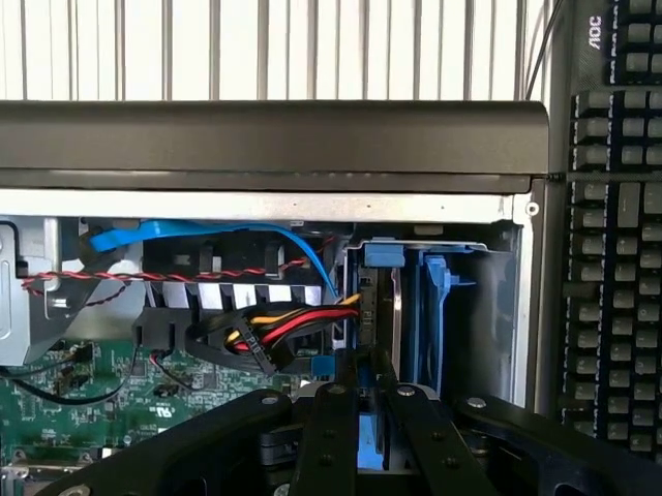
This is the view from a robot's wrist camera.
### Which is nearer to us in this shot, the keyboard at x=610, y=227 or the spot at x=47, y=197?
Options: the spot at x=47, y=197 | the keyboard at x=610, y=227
the spot at x=47, y=197

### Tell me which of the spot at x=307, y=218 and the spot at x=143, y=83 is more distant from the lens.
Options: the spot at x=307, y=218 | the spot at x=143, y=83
the spot at x=143, y=83

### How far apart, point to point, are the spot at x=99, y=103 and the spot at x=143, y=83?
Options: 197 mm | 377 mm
197 mm

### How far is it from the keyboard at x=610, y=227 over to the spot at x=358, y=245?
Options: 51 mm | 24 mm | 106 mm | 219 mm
219 mm

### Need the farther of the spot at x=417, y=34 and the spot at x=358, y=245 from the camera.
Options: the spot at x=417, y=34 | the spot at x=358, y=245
the spot at x=417, y=34

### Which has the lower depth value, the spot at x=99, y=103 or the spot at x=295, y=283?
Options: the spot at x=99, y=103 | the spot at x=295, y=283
the spot at x=99, y=103

